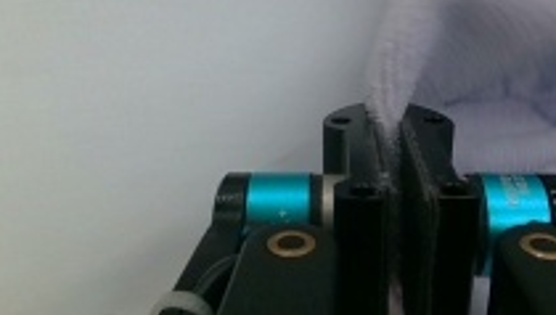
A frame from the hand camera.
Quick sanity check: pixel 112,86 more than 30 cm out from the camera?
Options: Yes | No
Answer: No
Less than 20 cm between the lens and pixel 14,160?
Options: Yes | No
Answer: Yes
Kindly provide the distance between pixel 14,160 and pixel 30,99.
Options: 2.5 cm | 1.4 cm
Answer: 1.4 cm
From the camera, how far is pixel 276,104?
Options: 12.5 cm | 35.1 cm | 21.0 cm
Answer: 12.5 cm
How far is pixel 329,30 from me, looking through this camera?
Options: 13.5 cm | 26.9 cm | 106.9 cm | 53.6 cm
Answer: 13.5 cm
